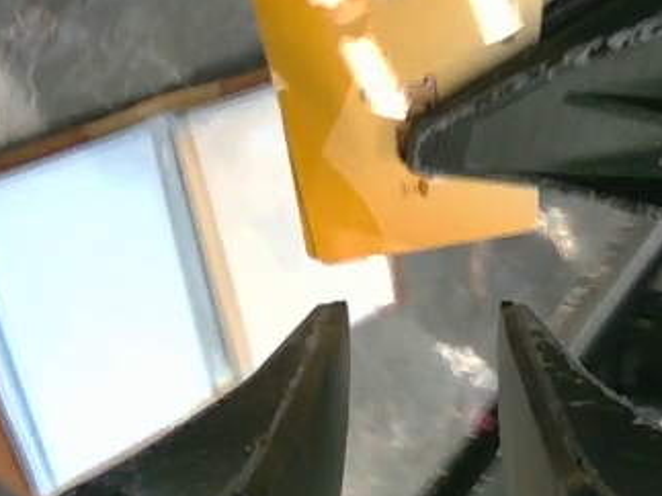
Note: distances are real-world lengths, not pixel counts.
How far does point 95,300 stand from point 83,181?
0.035m

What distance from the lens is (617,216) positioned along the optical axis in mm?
461

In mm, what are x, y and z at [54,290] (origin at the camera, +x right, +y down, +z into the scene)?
(-74, 11, 249)

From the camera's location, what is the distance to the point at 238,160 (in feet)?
0.892

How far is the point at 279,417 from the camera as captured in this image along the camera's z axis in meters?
0.096

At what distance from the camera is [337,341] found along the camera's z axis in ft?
0.413

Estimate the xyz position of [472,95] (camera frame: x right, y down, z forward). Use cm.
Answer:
(2.9, -3.1, 17.7)

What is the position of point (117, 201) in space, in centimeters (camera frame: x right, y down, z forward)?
(-5.8, -1.3, 25.4)

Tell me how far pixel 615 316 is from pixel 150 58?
0.317 meters

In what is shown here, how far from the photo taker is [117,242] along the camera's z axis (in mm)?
258

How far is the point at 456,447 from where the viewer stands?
41.6 cm

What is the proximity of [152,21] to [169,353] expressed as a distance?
0.099m

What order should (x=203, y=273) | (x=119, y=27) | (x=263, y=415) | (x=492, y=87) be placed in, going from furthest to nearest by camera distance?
(x=203, y=273) > (x=119, y=27) > (x=492, y=87) > (x=263, y=415)

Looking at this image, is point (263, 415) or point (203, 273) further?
point (203, 273)

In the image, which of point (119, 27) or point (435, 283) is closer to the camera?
point (119, 27)

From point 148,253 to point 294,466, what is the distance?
0.188m

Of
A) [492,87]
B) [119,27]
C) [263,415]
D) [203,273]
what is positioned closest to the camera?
[263,415]

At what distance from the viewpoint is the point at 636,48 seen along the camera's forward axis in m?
0.165

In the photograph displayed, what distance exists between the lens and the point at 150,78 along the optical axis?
10.28 inches

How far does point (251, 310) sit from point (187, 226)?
4.0 cm

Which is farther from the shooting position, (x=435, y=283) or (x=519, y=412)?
(x=435, y=283)

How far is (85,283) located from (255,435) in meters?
0.174

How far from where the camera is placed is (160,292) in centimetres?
27.2
